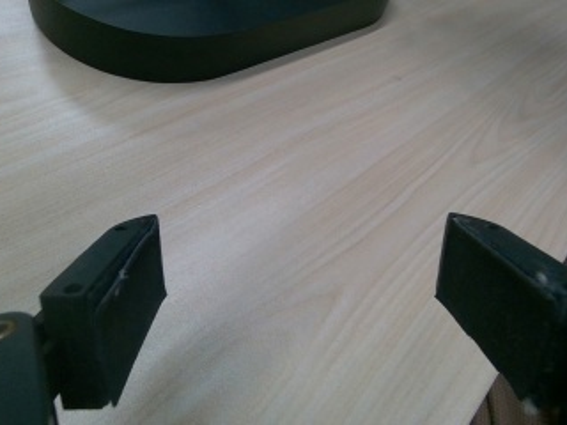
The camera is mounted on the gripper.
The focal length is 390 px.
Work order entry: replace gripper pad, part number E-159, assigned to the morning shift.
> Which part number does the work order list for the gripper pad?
The work order lists part number E-159.
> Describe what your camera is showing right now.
Two black gripper fingers reach in from the left and right over a pale wood-grain surface, with part of a black, round-cornered object at the top.
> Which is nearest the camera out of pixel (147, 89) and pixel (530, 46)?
Closer: pixel (147, 89)
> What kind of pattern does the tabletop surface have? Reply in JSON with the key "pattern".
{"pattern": "wood grain"}
